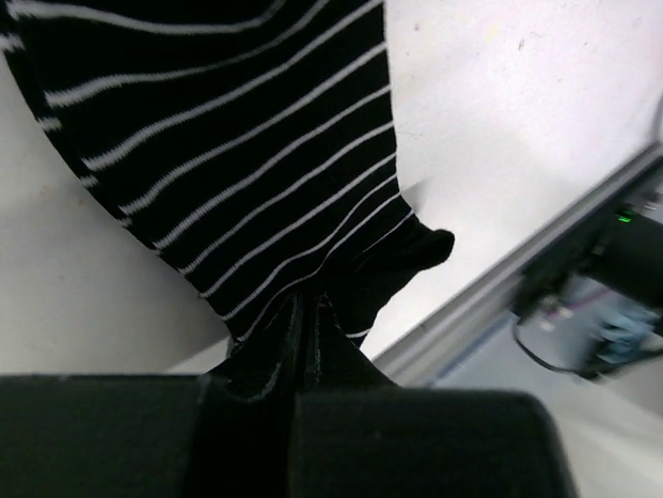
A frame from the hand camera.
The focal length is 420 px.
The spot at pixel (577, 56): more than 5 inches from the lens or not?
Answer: Yes.
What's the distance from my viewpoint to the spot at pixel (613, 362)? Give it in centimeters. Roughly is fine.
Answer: 74
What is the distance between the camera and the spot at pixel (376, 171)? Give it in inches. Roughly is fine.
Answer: 5
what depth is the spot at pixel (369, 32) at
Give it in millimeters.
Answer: 111
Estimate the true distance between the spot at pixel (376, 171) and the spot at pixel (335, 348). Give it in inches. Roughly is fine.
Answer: 3
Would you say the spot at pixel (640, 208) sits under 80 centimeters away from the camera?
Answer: Yes.
